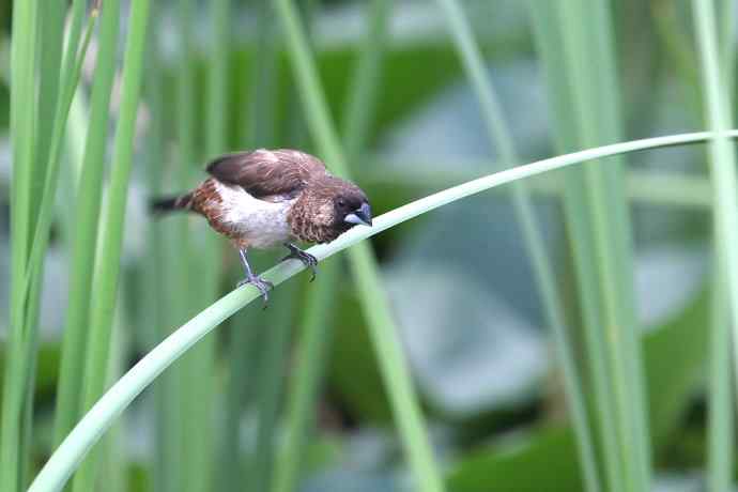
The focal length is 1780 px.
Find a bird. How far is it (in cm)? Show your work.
Pixel: (273, 204)
Edge pixels: (153, 200), (369, 211)
Size in the image = √((369 − 153)² + (211 − 200)²) = 216 px
Real size ≈ 10.3 cm
Depth = focal length × real size / size in the image = 1780 × 10.3 / 216 = 84.9 cm
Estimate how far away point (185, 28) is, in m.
0.869
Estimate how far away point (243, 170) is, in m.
0.846
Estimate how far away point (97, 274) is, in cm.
70.9
